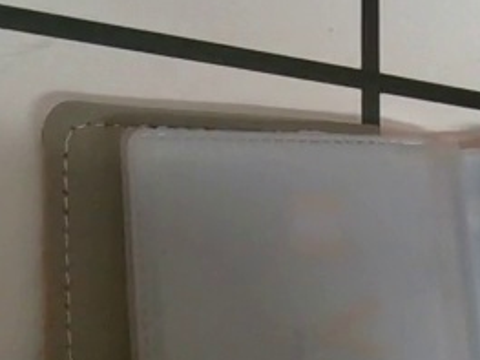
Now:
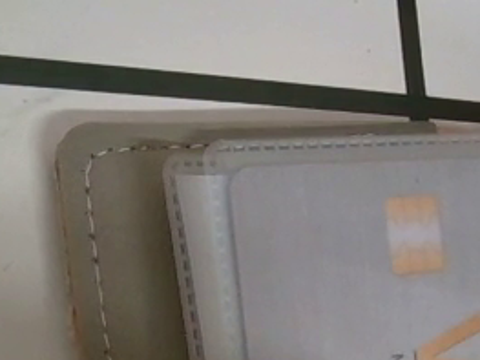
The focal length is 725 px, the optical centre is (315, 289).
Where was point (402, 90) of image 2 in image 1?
[358, 66]
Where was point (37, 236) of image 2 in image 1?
[23, 155]
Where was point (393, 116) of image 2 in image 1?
[346, 88]
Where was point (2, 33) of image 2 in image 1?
out of view
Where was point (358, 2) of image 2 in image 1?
out of view
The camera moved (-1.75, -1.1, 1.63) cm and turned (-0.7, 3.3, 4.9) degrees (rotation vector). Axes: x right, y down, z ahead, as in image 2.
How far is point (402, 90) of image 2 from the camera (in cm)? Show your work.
Match in image 1: (358, 66)
Lens distortion: small
Without the rotation = (358, 66) rotated by (0.7, -3.3, -4.9) degrees = (297, 55)
Disparity in x = 297 - 402 = -105 px
Pixels from centre = 297 - 315 = -18 px
Depth = (focal length * move right - pixels from centre * move ahead) / disparity = (725 * (-1.75) - (-18) * 1.63) / (-105) = (-1268.75 - (-29.34)) / (-105) = -1239.41 / (-105) = 11.8 cm
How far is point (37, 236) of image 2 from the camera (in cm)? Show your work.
Match in image 1: (23, 155)
Lens distortion: small
Without the rotation = (23, 155) rotated by (0.7, -3.3, -4.9) degrees = (-39, 170)
Disparity in x = -39 - 37 = -76 px
Pixels from centre = -39 - 315 = -354 px
Depth = (focal length * move right - pixels from centre * move ahead) / disparity = (725 * (-1.75) - (-354) * 1.63) / (-76) = (-1268.75 - (-577.02)) / (-76) = -691.73 / (-76) = 9.1 cm
